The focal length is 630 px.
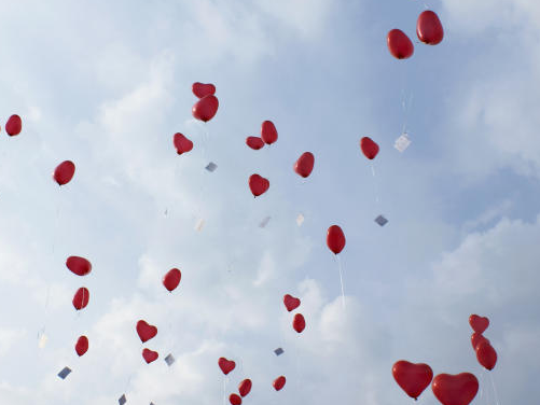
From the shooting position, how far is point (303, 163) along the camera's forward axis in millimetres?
12391

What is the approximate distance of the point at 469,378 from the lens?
989 centimetres

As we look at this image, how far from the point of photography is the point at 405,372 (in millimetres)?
10198

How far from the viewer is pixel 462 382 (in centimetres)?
983

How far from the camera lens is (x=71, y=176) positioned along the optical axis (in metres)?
12.0

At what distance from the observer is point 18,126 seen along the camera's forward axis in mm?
11562

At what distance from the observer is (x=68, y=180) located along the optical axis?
12.0 m

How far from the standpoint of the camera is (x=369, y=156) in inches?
467

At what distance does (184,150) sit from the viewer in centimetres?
1259
